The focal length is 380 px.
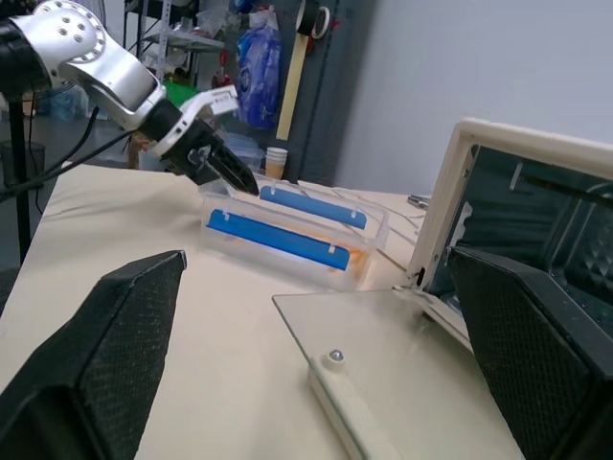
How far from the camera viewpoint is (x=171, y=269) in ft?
0.307

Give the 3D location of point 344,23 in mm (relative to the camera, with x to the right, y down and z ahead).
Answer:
(123, -583, 1064)

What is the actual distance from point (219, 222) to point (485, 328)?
32.3cm

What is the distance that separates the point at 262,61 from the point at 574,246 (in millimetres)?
1029

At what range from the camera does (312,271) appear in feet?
1.261

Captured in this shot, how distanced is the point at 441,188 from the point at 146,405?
1.003 ft

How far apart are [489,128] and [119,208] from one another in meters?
0.422

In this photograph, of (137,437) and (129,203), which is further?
(129,203)

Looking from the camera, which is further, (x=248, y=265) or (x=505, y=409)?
(x=248, y=265)

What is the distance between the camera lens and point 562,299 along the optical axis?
0.068m

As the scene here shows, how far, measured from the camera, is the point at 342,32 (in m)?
1.077

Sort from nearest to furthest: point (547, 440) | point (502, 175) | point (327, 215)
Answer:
point (547, 440) → point (502, 175) → point (327, 215)

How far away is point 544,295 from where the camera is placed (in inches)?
2.70

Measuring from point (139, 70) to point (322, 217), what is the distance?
0.875 feet

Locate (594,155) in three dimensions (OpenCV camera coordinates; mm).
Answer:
(180, -45, 229)

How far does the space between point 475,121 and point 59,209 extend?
446 millimetres

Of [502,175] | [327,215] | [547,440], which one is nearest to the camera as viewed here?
[547,440]

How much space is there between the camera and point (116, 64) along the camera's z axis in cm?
33.5

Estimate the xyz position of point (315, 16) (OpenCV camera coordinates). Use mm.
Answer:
(41, -591, 1044)

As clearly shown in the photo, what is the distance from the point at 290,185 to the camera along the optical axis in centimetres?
50.3

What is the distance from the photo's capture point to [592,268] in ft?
1.301

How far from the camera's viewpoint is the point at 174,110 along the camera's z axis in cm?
37.0

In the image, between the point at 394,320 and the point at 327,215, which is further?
the point at 327,215
